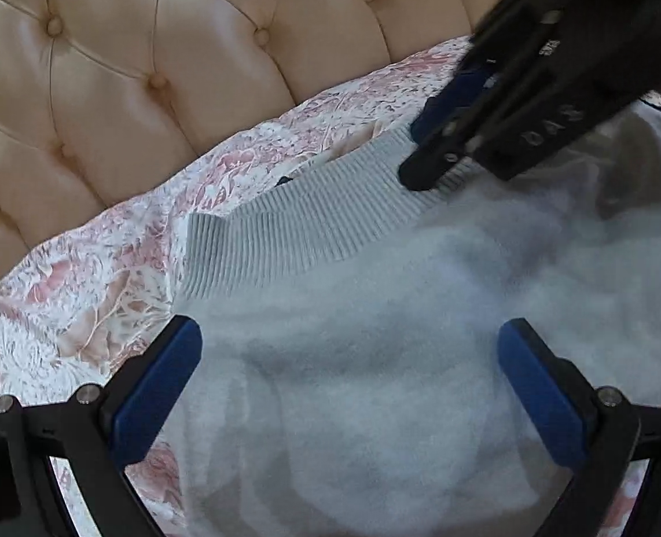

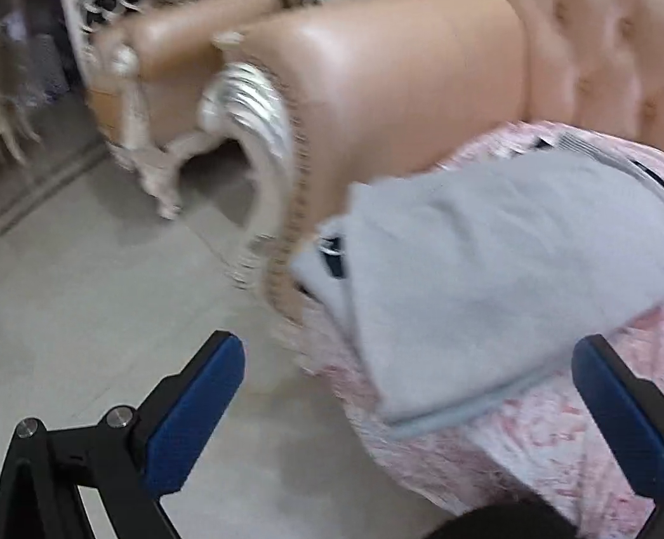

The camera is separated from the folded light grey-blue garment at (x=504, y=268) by 25.3 centimetres.
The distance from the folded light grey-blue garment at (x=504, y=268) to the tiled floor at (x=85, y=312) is 121.3 centimetres.
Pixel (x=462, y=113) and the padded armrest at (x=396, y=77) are 13.6 centimetres apart.
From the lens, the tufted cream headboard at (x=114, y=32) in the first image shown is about 23.0 centimetres away.
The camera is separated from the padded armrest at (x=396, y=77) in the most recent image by 42.2 centimetres.
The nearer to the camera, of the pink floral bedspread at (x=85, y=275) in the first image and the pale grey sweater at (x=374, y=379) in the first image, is the pale grey sweater.
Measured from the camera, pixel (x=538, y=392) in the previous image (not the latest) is 8.1 centimetres away.
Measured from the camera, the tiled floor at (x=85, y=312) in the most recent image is 104.8 centimetres away.
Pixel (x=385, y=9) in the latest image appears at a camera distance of 42.0 centimetres.
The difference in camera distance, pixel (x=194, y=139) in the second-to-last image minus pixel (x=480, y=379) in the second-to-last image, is 22.6 centimetres.
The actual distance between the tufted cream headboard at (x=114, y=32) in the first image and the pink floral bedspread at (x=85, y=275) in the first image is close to 22.1 centimetres.
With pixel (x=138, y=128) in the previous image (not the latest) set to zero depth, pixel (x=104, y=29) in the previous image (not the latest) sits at -8.1 centimetres.
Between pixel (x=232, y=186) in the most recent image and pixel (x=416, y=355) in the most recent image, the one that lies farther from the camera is pixel (x=232, y=186) in the most recent image.
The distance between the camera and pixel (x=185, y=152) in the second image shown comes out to 122.3 centimetres.
